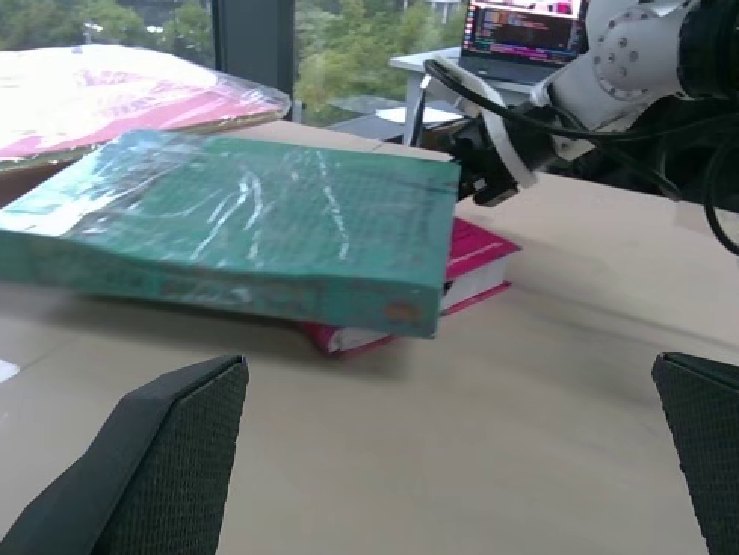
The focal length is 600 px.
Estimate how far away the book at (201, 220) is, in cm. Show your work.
True size ≈ 24.8 cm
Opposite edges: (19, 198), (447, 251)
Apparent size = √((447 − 19)² + (251 − 198)²) = 431 px
Distance = focal length × true size / apparent size = 600 × 24.8 / 431 = 34.5 cm
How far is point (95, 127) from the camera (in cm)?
48.1
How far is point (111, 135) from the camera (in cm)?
48.0
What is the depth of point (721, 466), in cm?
8.2
